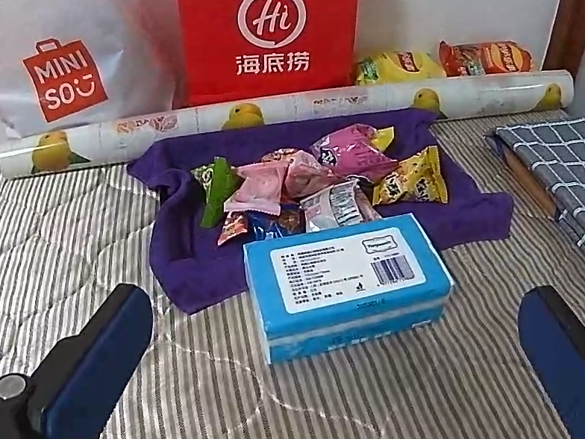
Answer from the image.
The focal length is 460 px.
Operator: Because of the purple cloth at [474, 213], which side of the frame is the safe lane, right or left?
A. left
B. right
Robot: A
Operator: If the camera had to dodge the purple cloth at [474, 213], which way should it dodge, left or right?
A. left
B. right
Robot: A
